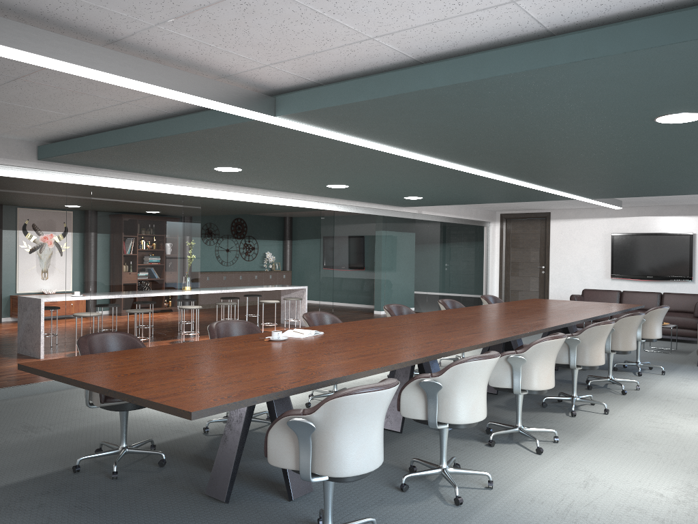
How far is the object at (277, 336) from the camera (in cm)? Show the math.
Opposite edges: (265, 337), (287, 338)
Physical size ≈ 14.4 cm
Size in the image = √((287 - 265)² + (338 - 337)²) = 22 px
Focal length ≈ 600 px
Depth = focal length × physical size / size in the image = 600 × 14.4 / 22 = 392.7 cm
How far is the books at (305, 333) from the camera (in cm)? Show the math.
Opposite edges: (283, 332), (323, 334)
Physical size ≈ 27.8 cm
Size in the image = √((323 - 283)² + (334 - 332)²) = 40 px
Depth = focal length × physical size / size in the image = 600 × 27.8 / 40 = 417.0 cm
